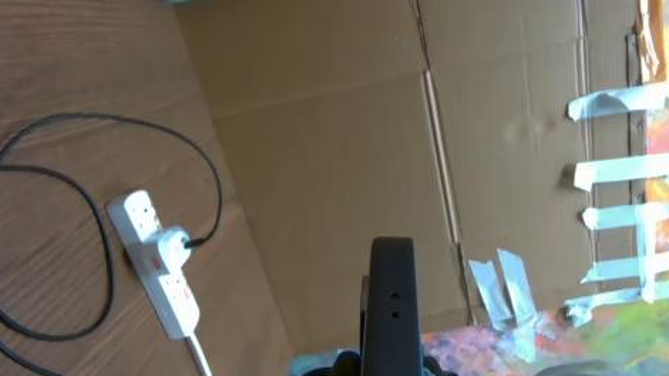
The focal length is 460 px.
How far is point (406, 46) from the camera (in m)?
0.87
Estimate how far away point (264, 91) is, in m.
0.91
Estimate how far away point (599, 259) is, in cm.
104.6
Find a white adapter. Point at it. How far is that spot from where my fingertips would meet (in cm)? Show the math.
Where the fingertips would meet: at (391, 375), depth ≈ 9.5 cm
White adapter: at (155, 245), depth ≈ 56.6 cm
Forward = object depth − fingertip depth = 56.6 − 9.5 = 47.1 cm
Right of the fingertips ≈ -29.4 cm
Down from the fingertips ≈ 0.8 cm
Straight-line distance = √(forward² + right² + down²) = √(47.1² + (-29.4)² + 0.8²) = 55.5 cm
